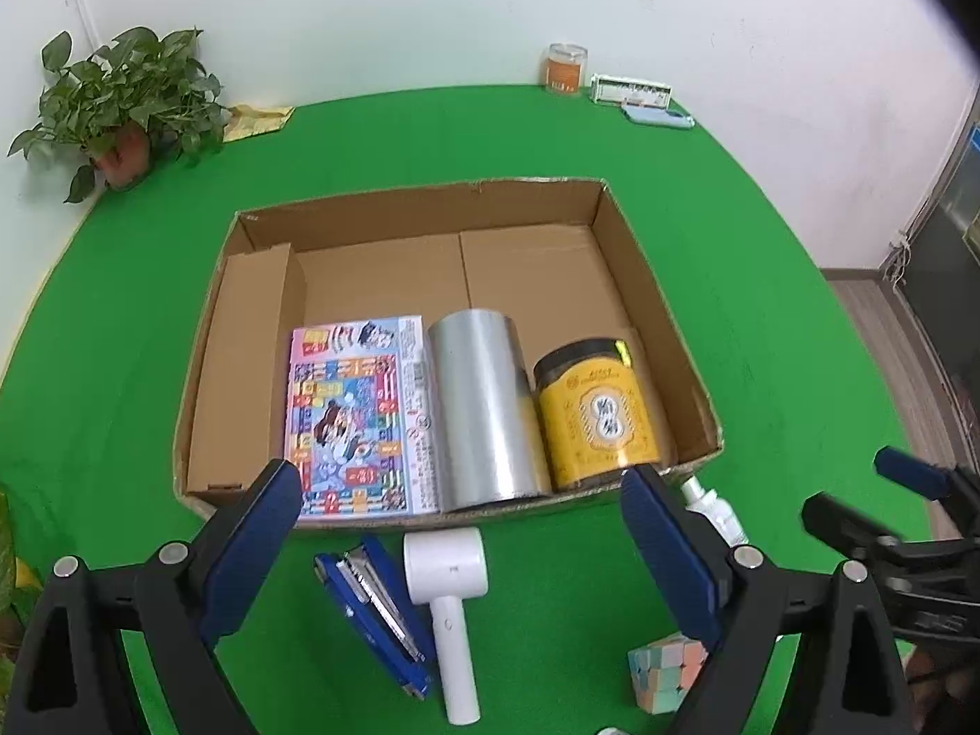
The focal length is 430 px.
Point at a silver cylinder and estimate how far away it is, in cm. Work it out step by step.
Location: (484, 411)
Edges: (435, 414), (534, 397)
Size in pixels = √((534 - 435)² + (414 - 397)²) = 100 px
Physical size ≈ 7.7 cm
Depth = focal length × physical size / size in pixels = 430 × 7.7 / 100 = 33.1 cm
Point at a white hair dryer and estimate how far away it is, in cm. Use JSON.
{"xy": [448, 599], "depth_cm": 26.9}
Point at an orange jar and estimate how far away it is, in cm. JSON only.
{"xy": [566, 69], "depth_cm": 72.3}
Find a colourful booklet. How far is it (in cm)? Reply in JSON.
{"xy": [358, 411], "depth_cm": 35.8}
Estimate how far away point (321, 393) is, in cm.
36.6
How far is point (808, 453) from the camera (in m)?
0.35
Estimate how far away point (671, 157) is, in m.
0.65
